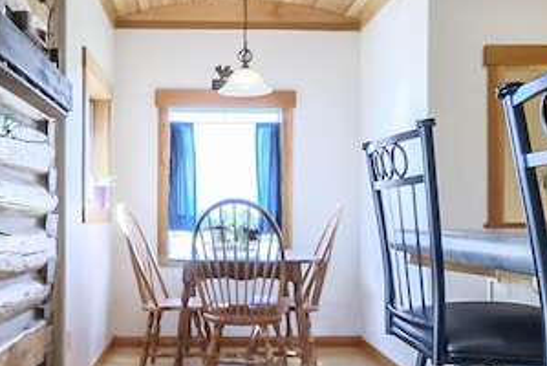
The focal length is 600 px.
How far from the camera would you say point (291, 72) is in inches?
180

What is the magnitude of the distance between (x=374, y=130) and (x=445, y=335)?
3.16 metres

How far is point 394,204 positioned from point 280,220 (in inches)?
45.5

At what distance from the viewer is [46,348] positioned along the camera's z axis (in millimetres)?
2632

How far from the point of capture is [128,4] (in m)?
4.26

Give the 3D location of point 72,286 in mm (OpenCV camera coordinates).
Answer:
(-1023, 523, 2985)

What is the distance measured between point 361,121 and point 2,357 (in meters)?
3.19

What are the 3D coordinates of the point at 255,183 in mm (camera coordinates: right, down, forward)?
(-147, 5, 4639)

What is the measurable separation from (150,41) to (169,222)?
139 centimetres

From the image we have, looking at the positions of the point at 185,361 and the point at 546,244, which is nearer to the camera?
the point at 546,244

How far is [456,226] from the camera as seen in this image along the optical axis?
3320 mm

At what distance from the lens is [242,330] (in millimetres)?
4397

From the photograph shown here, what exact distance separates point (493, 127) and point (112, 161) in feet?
8.68

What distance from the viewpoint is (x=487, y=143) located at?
10.8 ft

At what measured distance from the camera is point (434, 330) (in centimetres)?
122

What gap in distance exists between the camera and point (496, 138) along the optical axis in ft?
10.9

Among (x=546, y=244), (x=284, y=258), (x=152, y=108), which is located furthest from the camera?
(x=152, y=108)

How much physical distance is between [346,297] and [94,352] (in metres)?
1.91

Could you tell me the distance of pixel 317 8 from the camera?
4.55 m

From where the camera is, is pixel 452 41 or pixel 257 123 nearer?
pixel 452 41

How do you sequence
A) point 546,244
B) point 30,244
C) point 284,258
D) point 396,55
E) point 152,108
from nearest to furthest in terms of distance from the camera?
1. point 546,244
2. point 30,244
3. point 284,258
4. point 396,55
5. point 152,108

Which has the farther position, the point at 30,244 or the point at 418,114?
the point at 418,114

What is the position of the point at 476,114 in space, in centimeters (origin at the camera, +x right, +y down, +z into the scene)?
(111, -38, 330)
